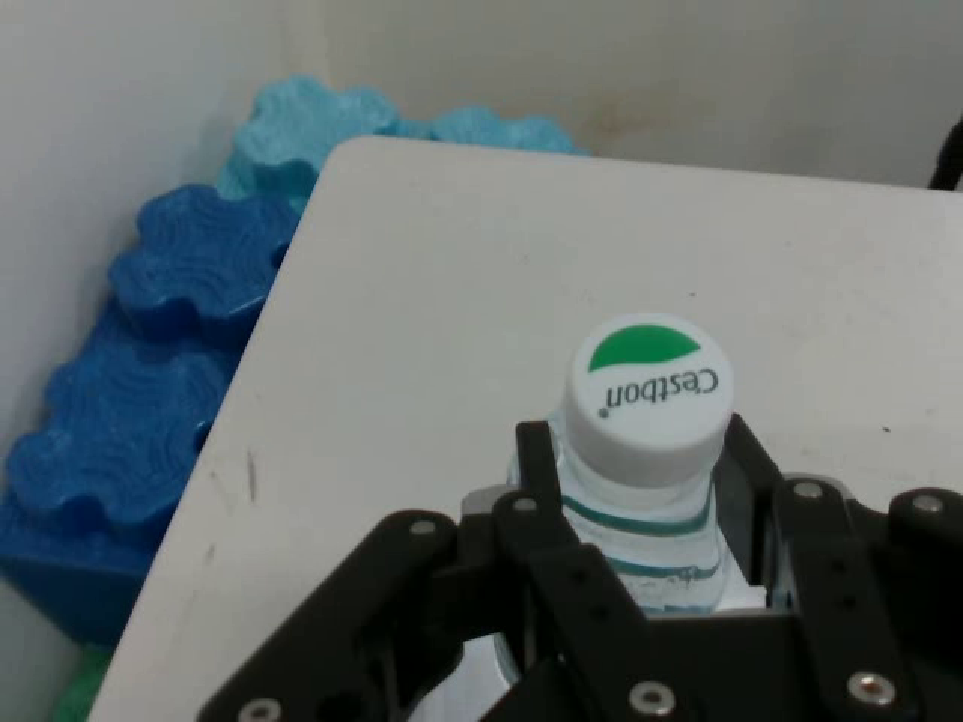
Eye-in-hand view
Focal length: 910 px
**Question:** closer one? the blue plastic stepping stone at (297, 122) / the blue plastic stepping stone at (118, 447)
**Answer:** blue plastic stepping stone at (118, 447)

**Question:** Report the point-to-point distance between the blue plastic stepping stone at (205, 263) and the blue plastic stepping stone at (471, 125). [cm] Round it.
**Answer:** 26

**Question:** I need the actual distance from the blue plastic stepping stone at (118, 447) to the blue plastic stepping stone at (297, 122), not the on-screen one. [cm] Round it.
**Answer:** 34

